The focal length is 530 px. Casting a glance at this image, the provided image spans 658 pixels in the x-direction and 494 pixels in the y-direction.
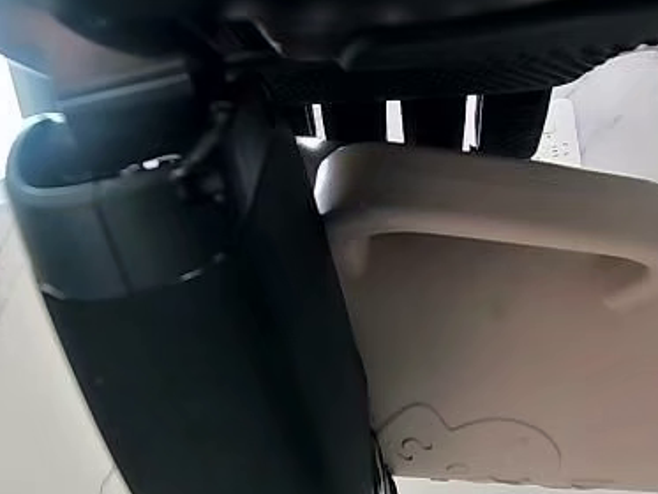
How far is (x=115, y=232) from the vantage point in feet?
0.193

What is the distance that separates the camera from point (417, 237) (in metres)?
0.091

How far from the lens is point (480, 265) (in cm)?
9.2

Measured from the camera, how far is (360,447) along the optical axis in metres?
0.083

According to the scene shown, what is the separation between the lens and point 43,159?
6.2cm

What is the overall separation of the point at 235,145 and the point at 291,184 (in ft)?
0.039

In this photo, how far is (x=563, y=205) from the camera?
8.5 centimetres

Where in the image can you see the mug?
(553, 336)

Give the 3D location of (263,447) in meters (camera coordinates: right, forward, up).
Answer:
(-0.008, 0.070, -0.026)

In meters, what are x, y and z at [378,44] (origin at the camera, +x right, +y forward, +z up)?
(0.006, 0.057, 0.022)

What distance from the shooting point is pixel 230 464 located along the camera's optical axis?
71 millimetres

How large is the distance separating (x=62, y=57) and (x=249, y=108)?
0.80 inches

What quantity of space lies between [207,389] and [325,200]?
0.035 meters

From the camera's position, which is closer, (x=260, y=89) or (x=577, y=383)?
(x=260, y=89)

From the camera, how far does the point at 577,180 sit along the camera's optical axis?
86mm

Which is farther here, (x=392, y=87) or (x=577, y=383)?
(x=577, y=383)

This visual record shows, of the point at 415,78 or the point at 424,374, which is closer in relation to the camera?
the point at 415,78

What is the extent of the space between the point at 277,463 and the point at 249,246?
0.099 feet
